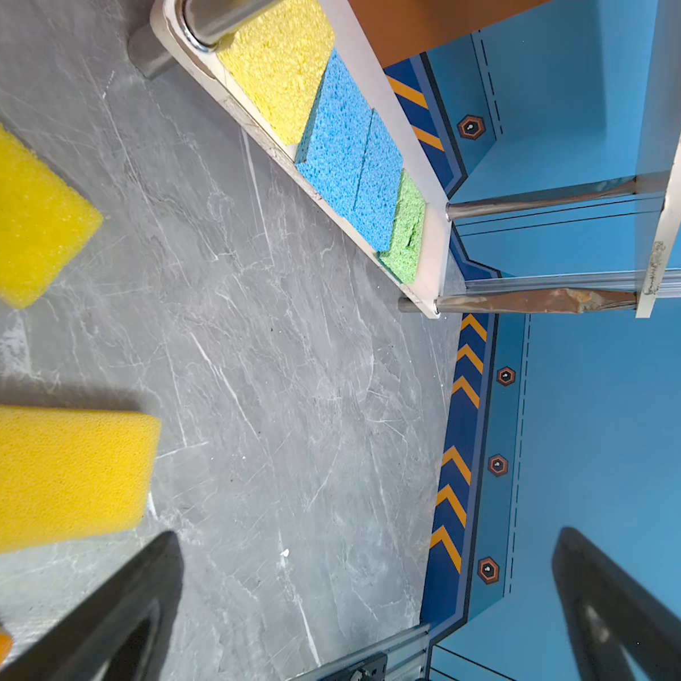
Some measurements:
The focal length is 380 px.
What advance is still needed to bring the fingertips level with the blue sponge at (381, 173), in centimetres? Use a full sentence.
Moving straight along its axis, the tool tip reaches the level of the blue sponge at (381, 173) after 39.3cm.
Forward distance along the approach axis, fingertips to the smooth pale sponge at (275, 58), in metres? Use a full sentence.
The remaining forward travel before the fingers are even with the smooth pale sponge at (275, 58) is 0.280m.
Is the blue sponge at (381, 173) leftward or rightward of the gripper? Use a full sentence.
Aligning the TCP with the blue sponge at (381, 173) requires a shift to the right.
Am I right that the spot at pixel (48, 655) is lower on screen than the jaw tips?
Yes.
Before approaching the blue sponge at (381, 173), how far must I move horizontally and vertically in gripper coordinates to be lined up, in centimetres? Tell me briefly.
Shift 1.9cm right and 4.6cm up.
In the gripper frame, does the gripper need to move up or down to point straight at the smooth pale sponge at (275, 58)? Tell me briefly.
Move up.
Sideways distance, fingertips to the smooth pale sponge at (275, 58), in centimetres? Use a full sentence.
In the left-right direction, the smooth pale sponge at (275, 58) is displaced from the claw by 6.5cm left.
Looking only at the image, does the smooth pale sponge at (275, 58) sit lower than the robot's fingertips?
No.
